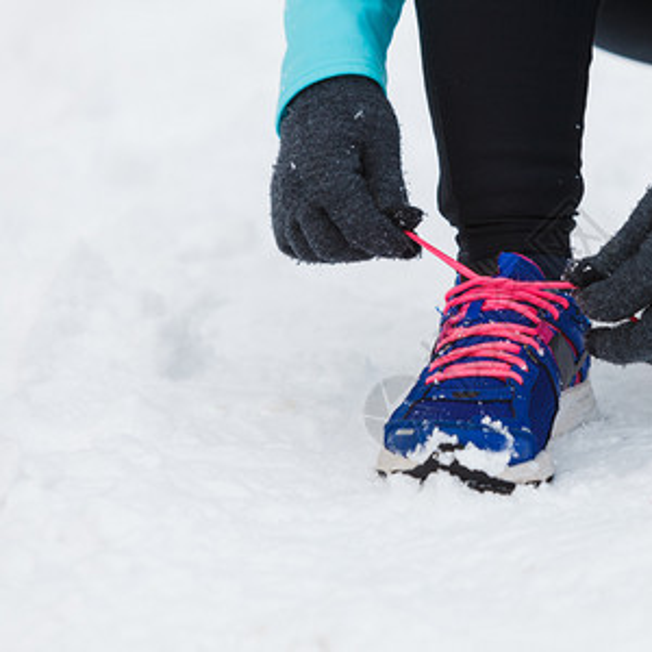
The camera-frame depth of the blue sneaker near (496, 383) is 91.9 centimeters.
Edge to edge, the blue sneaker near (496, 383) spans 9.8 centimeters.
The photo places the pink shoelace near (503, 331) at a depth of 94.7 centimeters.
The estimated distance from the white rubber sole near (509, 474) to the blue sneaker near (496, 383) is 6.5 centimeters.
